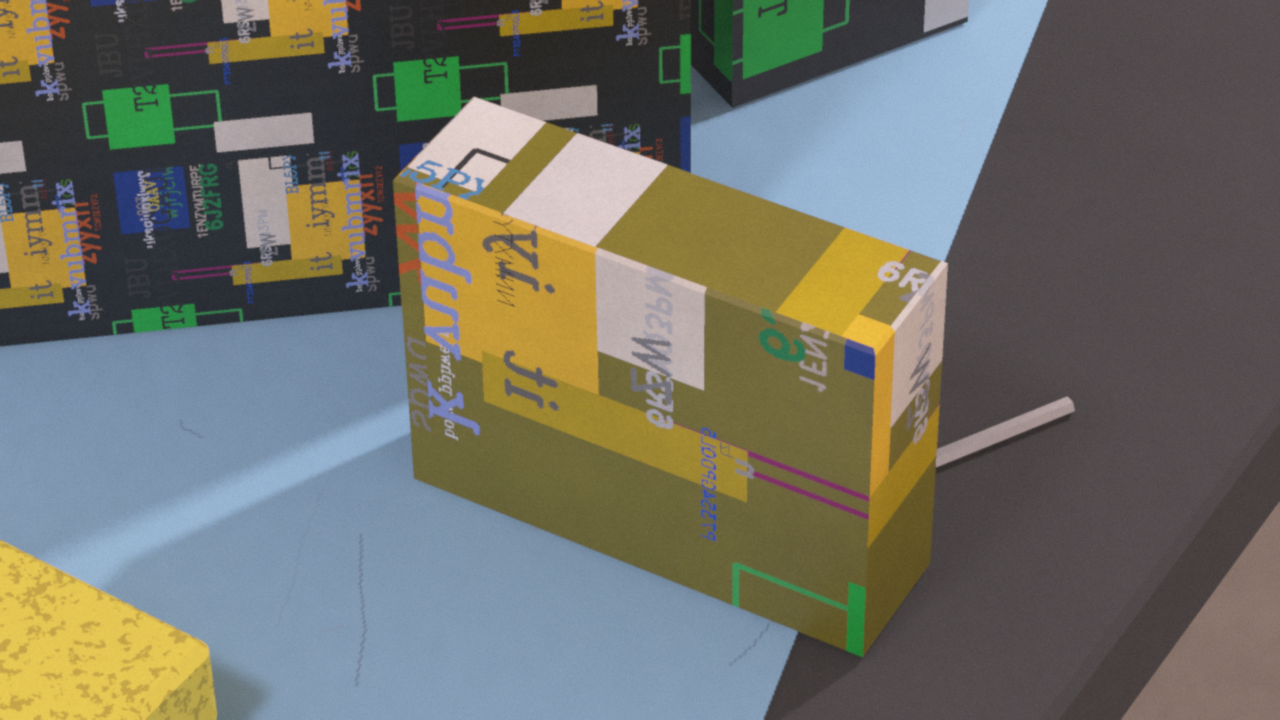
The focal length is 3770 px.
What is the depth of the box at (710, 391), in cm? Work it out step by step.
Actual size ≈ 9.8 cm
Opposite edges: (400, 283), (935, 470)
Apparent size = √((935 - 400)² + (470 - 283)²) = 567 px
Distance = focal length × actual size / apparent size = 3770 × 9.8 / 567 = 65.2 cm
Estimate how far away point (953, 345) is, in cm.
71.4
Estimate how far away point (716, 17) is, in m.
0.757
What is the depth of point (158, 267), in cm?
70.7
